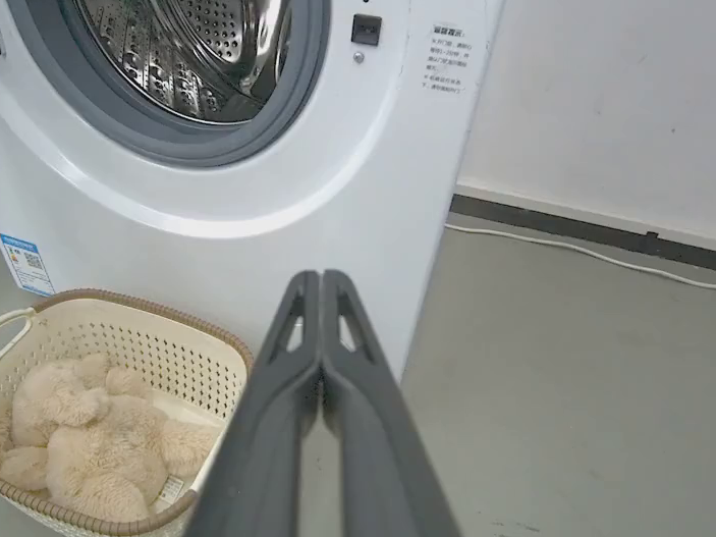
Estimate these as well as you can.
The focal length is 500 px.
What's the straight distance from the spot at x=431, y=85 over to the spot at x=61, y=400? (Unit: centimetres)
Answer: 47.5 cm
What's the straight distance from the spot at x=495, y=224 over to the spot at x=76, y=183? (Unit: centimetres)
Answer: 78.9 cm
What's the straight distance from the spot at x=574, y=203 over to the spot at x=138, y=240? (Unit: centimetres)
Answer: 80.1 cm
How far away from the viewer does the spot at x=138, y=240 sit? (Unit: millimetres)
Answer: 588 mm
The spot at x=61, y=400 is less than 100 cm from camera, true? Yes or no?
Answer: yes
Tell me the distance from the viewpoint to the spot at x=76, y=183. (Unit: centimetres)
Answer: 56.1 cm
